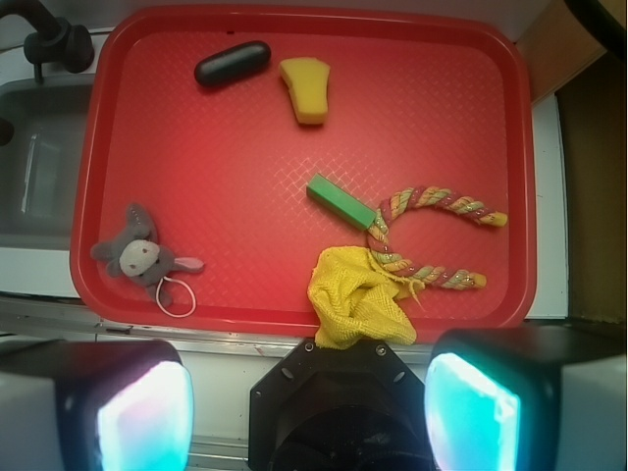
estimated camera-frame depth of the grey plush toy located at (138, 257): 26.7 cm
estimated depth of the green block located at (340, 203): 26.5 cm
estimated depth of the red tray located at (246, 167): 30.5 cm
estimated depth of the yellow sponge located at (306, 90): 27.9 cm
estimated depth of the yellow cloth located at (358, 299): 25.3 cm
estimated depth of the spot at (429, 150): 29.5 cm
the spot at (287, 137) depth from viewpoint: 30.5 cm
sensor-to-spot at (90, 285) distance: 29.4 cm
